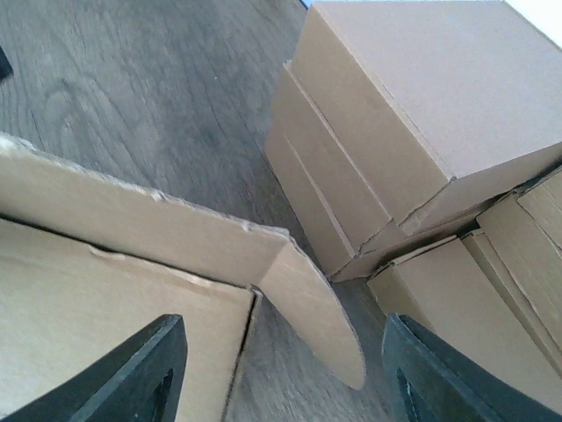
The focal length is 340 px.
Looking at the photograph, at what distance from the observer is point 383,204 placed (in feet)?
0.852

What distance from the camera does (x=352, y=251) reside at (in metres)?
0.308

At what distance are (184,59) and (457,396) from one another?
517 millimetres

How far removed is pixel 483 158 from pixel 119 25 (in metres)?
0.508

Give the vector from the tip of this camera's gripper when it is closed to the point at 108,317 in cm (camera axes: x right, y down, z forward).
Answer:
(-6.6, 0.6, 3.2)

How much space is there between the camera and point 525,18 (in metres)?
0.368

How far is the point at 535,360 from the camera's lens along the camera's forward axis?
0.305m

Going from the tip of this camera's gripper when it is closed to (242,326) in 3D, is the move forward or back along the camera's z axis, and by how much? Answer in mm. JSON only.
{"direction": "forward", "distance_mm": 43}

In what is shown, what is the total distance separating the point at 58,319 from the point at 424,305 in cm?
28.6

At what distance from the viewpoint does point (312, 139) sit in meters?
0.317

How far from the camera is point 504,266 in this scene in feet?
1.164

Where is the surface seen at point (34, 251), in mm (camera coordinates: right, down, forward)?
(-95, 16, 132)

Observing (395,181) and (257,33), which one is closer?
(395,181)

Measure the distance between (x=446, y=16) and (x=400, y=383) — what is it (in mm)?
348

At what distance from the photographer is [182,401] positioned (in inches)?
4.70

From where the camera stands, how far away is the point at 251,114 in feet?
1.499

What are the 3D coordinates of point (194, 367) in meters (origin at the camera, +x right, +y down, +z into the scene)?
(-0.031, 0.058, 0.126)

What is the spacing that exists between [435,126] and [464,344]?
196 millimetres

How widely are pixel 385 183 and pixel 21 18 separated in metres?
0.518

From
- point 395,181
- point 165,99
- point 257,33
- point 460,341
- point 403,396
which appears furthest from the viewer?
point 257,33

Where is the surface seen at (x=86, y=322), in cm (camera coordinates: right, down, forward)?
(-7.1, 4.1, 12.5)

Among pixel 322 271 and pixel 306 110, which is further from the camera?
pixel 322 271

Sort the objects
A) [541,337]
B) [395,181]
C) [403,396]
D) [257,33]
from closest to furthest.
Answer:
[403,396] → [395,181] → [541,337] → [257,33]

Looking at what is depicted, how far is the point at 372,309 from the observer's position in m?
0.353

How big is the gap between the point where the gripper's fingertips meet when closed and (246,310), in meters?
0.049

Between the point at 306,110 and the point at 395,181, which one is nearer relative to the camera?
the point at 395,181

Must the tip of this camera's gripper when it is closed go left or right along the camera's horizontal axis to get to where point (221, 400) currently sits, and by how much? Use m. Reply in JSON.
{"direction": "left", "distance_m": 0.022}
